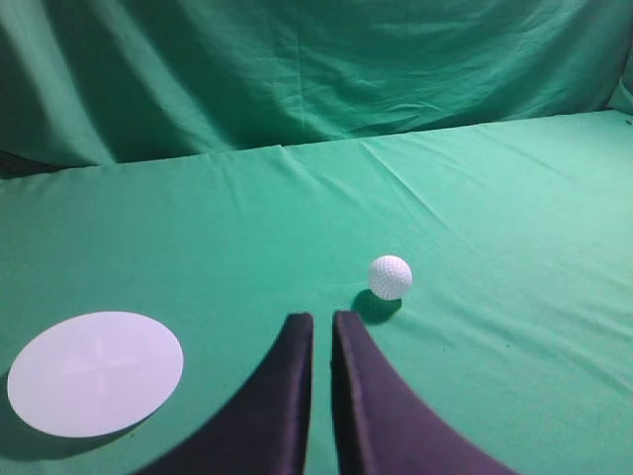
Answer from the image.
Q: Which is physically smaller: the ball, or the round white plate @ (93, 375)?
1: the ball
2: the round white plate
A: 1: the ball
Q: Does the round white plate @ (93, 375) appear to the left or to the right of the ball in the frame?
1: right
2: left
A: 2: left
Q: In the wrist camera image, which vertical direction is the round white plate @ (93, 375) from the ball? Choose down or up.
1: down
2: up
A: 1: down
